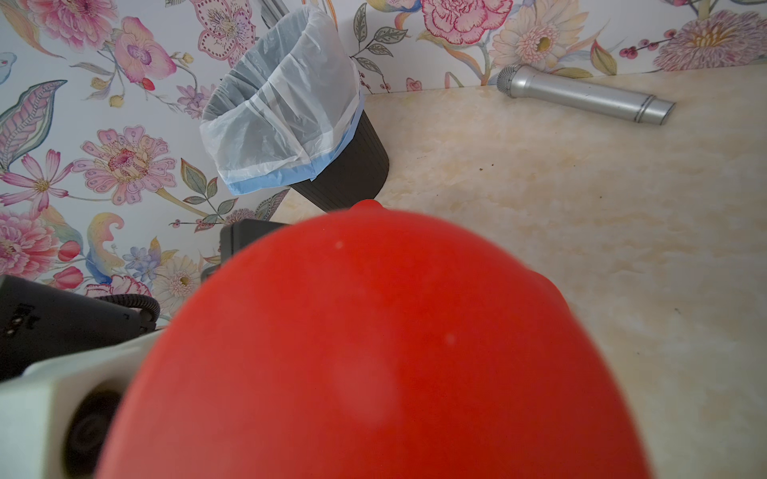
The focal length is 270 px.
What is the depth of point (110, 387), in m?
0.070
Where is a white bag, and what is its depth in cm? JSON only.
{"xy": [281, 108], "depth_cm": 34.7}
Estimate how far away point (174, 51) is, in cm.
55.5
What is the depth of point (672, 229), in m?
0.281
